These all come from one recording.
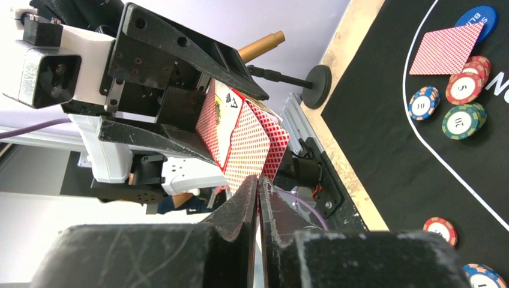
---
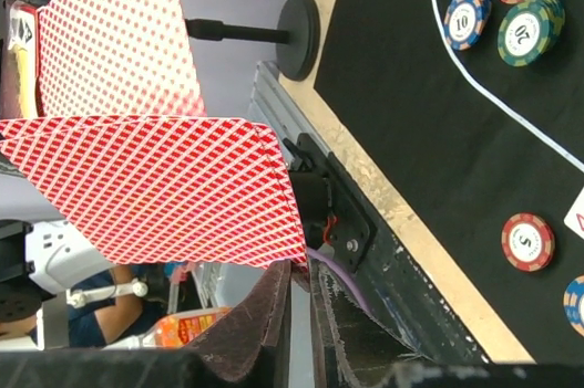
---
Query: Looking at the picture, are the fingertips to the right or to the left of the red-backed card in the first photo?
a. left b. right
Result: a.
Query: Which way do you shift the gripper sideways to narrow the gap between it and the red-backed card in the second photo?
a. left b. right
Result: a.
